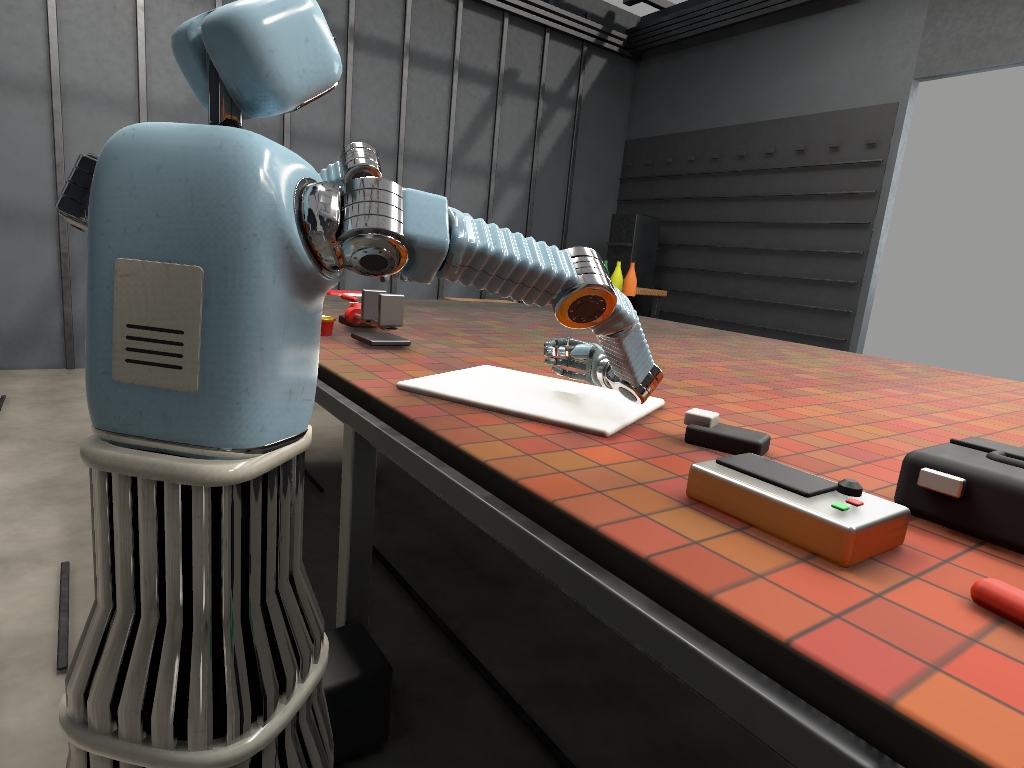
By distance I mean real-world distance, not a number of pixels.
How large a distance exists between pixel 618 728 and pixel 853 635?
4.260ft

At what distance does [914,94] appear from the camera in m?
5.127

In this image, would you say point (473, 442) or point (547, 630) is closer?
point (473, 442)

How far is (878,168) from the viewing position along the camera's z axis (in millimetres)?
5293

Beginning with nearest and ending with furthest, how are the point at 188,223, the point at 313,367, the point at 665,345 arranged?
the point at 188,223, the point at 313,367, the point at 665,345

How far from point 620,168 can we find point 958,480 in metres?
7.595

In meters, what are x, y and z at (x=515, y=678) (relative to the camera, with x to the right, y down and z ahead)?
(0.010, 0.858, 1.783)

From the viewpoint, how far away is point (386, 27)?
5.761 metres

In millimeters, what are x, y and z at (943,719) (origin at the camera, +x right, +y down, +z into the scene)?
(308, 239, 436)

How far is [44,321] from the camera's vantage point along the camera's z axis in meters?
4.777

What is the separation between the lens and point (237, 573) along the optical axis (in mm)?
724

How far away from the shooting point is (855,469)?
3.374 ft

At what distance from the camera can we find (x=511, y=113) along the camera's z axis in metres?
6.708

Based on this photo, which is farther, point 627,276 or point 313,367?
point 627,276

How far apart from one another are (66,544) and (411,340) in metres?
1.548

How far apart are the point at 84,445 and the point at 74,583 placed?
1759 mm

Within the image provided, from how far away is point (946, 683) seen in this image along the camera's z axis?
0.478 m

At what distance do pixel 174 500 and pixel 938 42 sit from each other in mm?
6352

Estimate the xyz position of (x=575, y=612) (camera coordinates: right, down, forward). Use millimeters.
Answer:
(223, 803, 2151)

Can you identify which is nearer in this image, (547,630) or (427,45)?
(547,630)

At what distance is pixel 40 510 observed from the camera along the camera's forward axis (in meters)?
2.525

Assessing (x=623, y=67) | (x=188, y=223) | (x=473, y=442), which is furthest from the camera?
(x=623, y=67)

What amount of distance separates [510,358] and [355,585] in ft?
2.510
